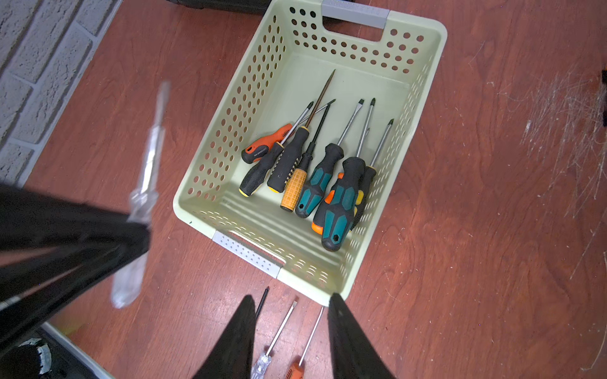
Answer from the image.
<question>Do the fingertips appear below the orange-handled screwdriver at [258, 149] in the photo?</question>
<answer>Yes.</answer>
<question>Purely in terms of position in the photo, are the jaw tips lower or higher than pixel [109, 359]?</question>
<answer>Higher.</answer>
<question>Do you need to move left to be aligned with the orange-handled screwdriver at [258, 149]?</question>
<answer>Yes.</answer>
